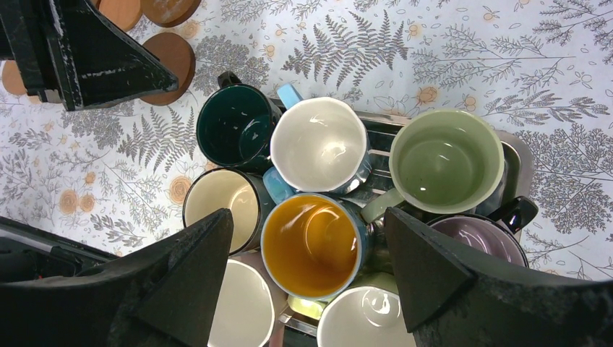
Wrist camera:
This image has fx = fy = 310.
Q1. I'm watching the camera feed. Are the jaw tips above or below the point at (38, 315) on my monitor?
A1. above

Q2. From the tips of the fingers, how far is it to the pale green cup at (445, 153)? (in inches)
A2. 9.3 inches

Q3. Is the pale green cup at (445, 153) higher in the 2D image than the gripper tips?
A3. yes

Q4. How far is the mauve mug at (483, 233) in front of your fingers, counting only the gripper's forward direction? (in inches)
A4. 1.9 inches

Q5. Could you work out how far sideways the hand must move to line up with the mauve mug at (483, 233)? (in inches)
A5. 5.7 inches to the right

